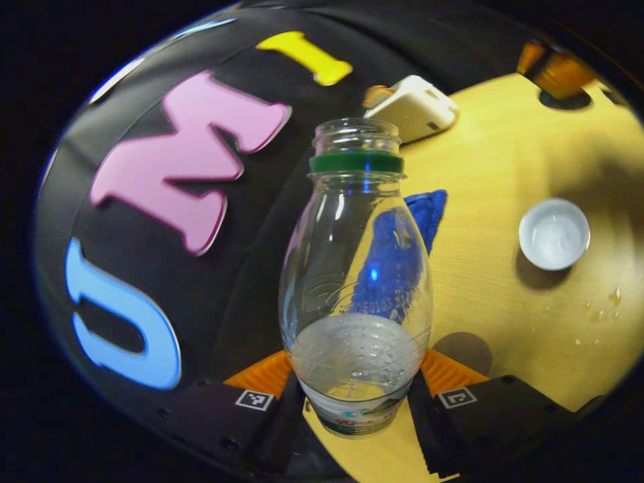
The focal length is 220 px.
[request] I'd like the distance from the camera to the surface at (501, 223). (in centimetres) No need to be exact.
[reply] 20 cm or so.
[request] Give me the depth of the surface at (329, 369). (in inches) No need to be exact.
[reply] Roughly 3 in from the viewpoint.
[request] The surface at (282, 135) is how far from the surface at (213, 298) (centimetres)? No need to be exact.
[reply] Around 34 cm, point to point.
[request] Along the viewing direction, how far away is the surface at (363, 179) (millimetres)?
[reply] Close to 74 mm.
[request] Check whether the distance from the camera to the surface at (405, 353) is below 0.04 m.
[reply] No.
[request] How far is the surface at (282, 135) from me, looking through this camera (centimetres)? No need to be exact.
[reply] 35 cm.
